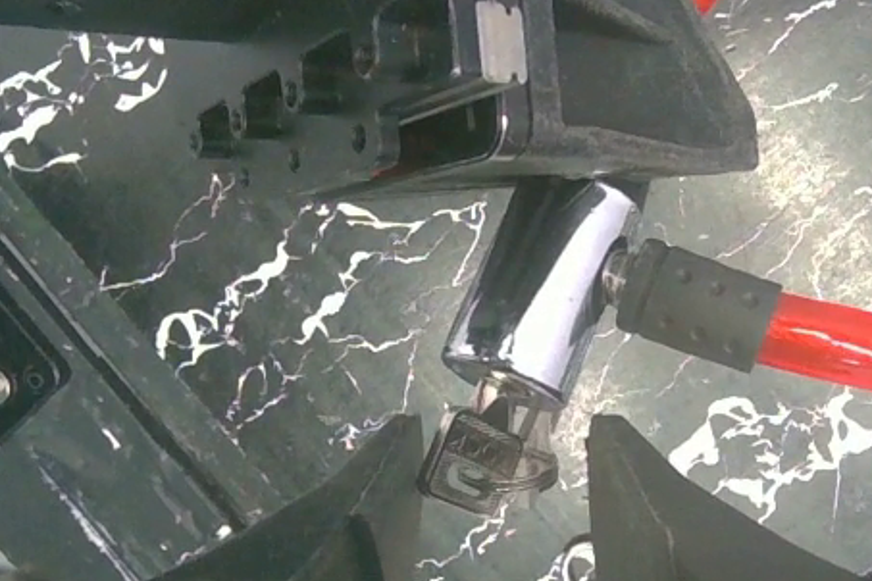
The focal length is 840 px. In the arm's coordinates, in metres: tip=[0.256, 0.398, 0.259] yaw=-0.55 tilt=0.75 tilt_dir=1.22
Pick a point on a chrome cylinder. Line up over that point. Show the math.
Chrome cylinder: pixel (536, 304)
Spot straight below the gripper: (473, 422)
Offset right in the image: about 0.012 m
Offset up in the image: about 0.022 m
Image right, in the arm's axes = (cos(yaw), sin(yaw)) = (cos(-0.55), sin(-0.55)) = (0.853, -0.523)
Image up, in the arm's axes = (-sin(yaw), cos(yaw)) = (0.523, 0.853)
Move = offset right * image right + offset up * image up = 0.012 * (0.853, -0.523) + 0.022 * (0.523, 0.853) = (0.022, 0.012) m
Goal = tip + move = (0.256, 0.398) + (0.022, 0.012) = (0.278, 0.410) m
Distance to move = sqrt(0.022^2 + 0.012^2) = 0.025 m
Already lined up (within 0.02 m)? 0.025 >= 0.02, so no
